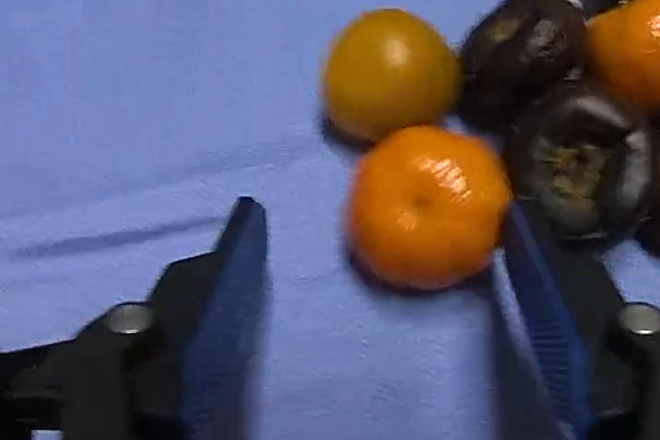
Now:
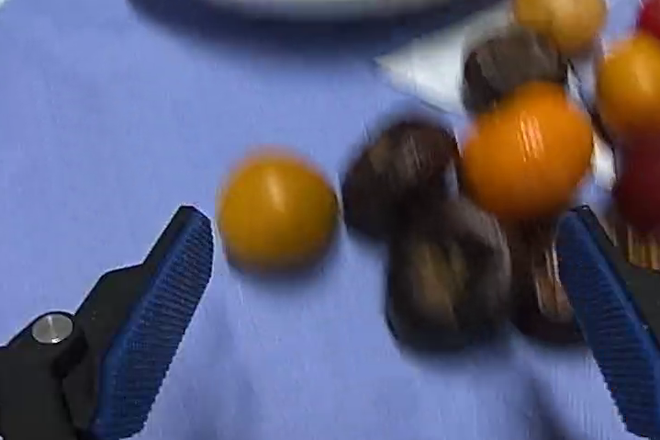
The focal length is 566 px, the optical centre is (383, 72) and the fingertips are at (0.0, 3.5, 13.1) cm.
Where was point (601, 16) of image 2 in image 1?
out of view
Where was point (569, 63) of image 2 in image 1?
out of view
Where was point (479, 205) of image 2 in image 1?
[613, 92]
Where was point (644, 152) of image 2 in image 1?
out of view
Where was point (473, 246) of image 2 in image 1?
[610, 130]
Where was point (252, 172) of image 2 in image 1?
[369, 29]
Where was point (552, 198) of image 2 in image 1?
out of view
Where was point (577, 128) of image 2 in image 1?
out of view
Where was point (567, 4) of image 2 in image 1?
out of view
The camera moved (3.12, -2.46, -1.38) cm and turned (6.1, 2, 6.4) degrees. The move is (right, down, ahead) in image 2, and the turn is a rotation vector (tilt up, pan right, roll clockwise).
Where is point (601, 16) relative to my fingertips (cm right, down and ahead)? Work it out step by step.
In image 1: out of view, so can't triangulate
Depth by eye ≈ 22.3 cm
Right of the camera ≈ 9.1 cm
Down from the camera ≈ -2.3 cm
Offset = (right, down, depth) − fingertips = (9.1, -2.3, 22.3) − (0.0, 3.5, 13.1) = (9.1, -5.8, 9.2) cm
Between the fingers? no
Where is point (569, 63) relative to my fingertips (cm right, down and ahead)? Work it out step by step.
In image 1: out of view, so can't triangulate
Depth by eye ≈ 23.4 cm
Right of the camera ≈ 8.0 cm
Down from the camera ≈ -0.4 cm
Offset = (right, down, depth) − fingertips = (8.0, -0.4, 23.4) − (0.0, 3.5, 13.1) = (8.0, -3.9, 10.3) cm
Between the fingers? no
